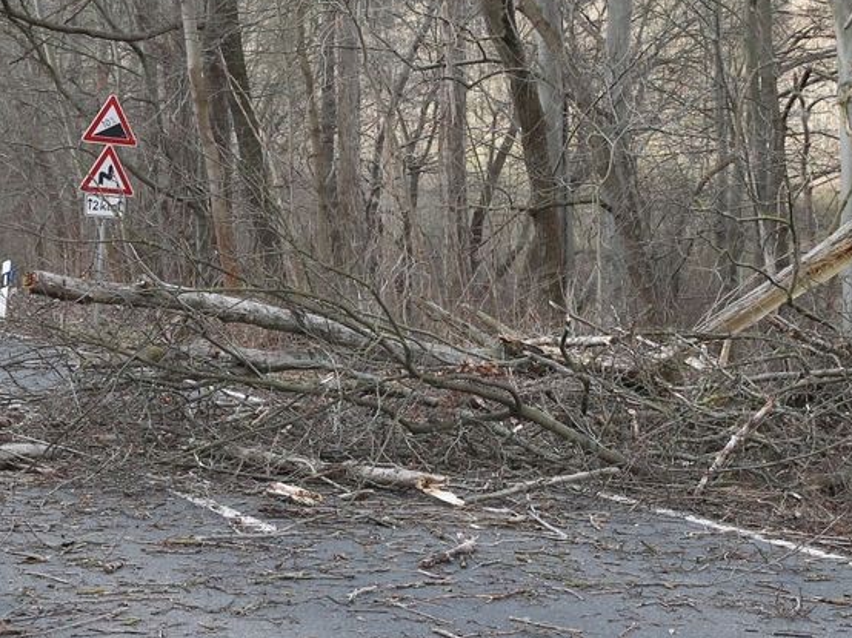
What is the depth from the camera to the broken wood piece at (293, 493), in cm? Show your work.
Opposite edges: (266, 486), (322, 502)
Physical size parallel to the image plane ≈ 35.9 cm
Size in pixels = √((322 - 266)² + (502 - 486)²) = 58 px
Focal length ≈ 1440 px
Distance from the camera = focal length × physical size / size in pixels = 1440 × 35.9 / 58 = 891.3 cm
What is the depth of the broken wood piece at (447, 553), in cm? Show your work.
Opposite edges: (419, 567), (477, 543)
Physical size parallel to the image plane ≈ 33.1 cm
Size in pixels = √((477 - 419)² + (567 - 543)²) = 63 px
Distance from the camera = focal length × physical size / size in pixels = 1440 × 33.1 / 63 = 756.6 cm
